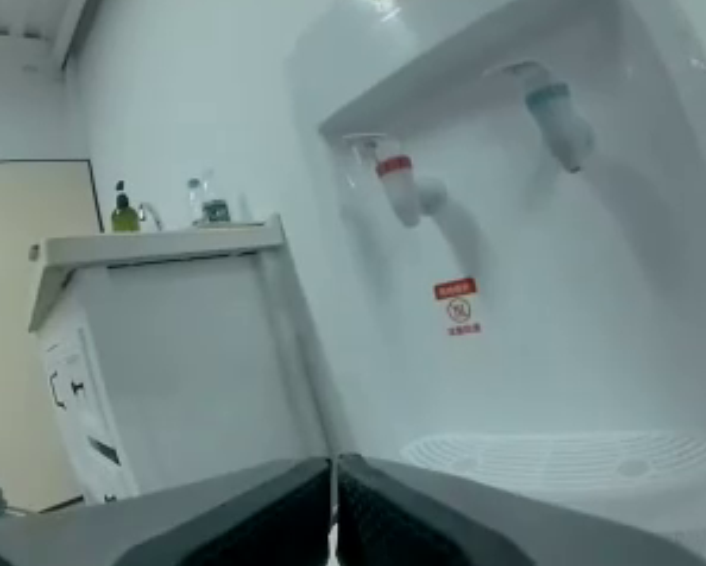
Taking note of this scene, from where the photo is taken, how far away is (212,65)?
95.5 centimetres

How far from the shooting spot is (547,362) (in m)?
0.237

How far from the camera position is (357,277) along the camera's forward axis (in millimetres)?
303

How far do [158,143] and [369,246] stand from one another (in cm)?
129.2

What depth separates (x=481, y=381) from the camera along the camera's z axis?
0.270 meters

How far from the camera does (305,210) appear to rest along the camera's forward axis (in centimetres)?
79.8

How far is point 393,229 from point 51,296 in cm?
75.7

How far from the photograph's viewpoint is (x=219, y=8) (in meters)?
0.907

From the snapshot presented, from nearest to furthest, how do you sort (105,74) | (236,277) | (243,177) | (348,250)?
(348,250), (236,277), (243,177), (105,74)

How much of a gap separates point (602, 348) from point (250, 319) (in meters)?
0.693

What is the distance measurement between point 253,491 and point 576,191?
24.3 centimetres

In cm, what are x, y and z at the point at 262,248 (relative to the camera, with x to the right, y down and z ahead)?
(-21.3, -8.1, 82.9)

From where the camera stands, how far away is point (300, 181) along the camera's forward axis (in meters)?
0.795

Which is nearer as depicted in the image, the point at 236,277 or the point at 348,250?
the point at 348,250

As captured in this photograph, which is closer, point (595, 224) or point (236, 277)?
point (595, 224)

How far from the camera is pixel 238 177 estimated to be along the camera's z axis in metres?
0.937

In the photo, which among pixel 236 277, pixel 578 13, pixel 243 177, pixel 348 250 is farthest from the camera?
pixel 243 177

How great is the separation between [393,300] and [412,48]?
0.198 m

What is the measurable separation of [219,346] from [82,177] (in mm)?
1974

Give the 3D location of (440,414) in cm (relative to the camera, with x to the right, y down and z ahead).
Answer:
(7.6, 11.3, 29.5)

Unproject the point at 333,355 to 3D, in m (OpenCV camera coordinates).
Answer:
(-0.042, 0.164, 0.800)

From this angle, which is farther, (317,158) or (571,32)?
(317,158)

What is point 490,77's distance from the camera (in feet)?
0.760
